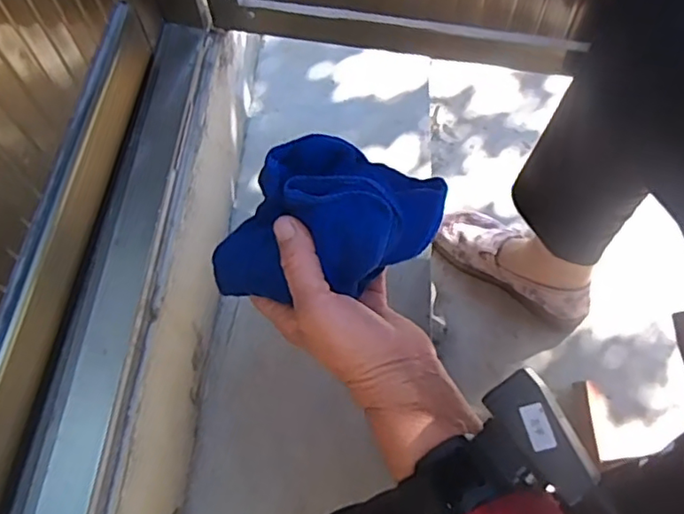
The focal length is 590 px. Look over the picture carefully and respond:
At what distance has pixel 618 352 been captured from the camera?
820 mm

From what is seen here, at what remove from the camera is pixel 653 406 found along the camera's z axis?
78.9cm

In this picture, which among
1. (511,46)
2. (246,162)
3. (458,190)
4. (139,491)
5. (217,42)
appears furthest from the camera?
(458,190)

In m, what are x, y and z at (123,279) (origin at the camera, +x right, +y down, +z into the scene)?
(-0.203, 0.021, 0.551)

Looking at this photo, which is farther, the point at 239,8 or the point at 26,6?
the point at 26,6

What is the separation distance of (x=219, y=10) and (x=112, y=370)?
421mm

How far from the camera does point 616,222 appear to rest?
66.6 centimetres

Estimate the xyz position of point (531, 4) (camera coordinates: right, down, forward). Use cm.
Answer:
(36.0, -47.9, 112.5)

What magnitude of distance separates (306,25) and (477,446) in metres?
0.520

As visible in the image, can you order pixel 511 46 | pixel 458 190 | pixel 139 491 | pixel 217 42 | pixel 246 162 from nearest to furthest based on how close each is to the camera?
1. pixel 139 491
2. pixel 511 46
3. pixel 217 42
4. pixel 246 162
5. pixel 458 190

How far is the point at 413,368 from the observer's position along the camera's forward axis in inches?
13.48

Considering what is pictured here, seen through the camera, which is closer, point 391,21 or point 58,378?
point 58,378

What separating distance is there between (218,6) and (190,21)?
0.042 metres

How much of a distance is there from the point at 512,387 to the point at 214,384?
42.7 centimetres

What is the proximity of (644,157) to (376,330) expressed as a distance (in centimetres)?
34.4

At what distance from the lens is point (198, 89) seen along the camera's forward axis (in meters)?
0.670

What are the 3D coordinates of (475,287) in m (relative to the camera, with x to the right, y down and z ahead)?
(0.199, 0.046, 0.882)

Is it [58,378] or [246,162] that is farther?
[246,162]

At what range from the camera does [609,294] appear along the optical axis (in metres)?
0.840

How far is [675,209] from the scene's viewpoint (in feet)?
1.754

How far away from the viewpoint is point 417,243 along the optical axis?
0.381m

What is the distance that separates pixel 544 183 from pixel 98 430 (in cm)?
50.5

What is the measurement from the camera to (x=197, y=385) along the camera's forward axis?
0.666 meters
